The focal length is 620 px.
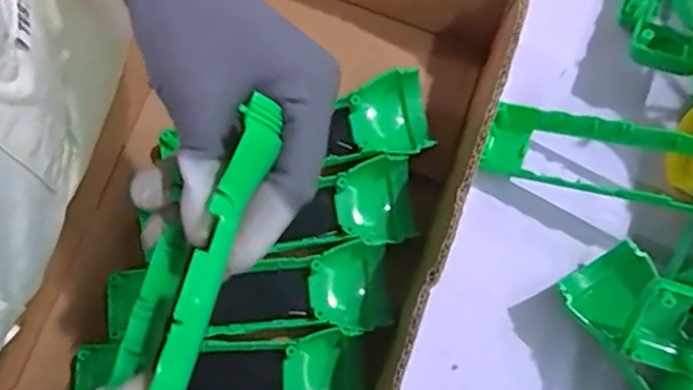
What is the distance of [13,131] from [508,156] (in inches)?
10.04

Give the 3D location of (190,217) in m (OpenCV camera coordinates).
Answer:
(-0.059, 0.009, 0.233)

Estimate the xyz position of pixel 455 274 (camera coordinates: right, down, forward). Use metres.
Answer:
(0.063, 0.046, 0.353)

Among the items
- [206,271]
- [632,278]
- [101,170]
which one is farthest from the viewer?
[101,170]

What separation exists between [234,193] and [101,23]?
0.158m

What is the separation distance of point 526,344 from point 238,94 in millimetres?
214

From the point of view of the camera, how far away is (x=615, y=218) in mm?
363

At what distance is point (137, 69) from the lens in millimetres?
386

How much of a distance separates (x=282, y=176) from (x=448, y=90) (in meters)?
0.211

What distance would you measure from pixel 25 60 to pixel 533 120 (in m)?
0.265

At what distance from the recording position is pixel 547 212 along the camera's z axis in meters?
0.369

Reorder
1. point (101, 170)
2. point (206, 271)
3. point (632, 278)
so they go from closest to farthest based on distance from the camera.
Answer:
point (206, 271) → point (632, 278) → point (101, 170)

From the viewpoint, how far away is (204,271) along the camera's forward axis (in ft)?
0.724

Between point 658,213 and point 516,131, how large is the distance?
3.66 inches

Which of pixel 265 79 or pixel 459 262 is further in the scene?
pixel 459 262

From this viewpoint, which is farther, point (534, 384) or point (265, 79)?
point (534, 384)

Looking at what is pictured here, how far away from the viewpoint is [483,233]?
1.181ft

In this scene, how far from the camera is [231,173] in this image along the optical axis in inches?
8.72

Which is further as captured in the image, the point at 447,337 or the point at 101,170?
the point at 101,170

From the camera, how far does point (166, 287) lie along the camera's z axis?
25.0 centimetres

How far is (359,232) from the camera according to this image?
0.364m

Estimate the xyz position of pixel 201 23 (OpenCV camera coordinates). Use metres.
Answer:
(-0.053, -0.062, 0.234)

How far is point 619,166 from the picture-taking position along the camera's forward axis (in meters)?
0.373
